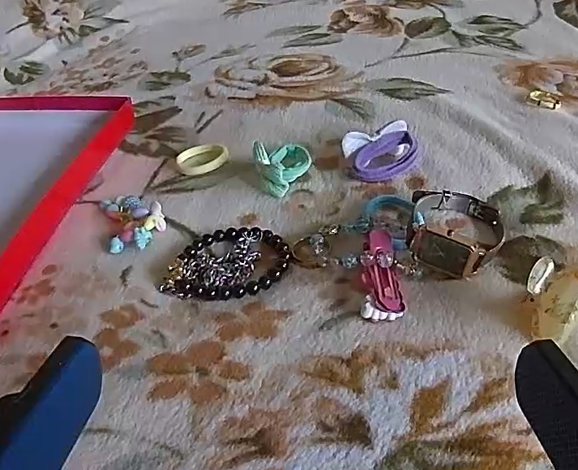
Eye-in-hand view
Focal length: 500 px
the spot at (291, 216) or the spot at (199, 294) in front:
The spot at (199, 294).
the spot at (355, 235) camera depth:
11 inches.
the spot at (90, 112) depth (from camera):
17 inches.
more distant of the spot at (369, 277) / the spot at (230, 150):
The spot at (230, 150).
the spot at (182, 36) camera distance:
21 inches.
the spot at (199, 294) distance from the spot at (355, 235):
4 inches.
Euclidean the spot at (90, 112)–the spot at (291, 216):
9 inches.
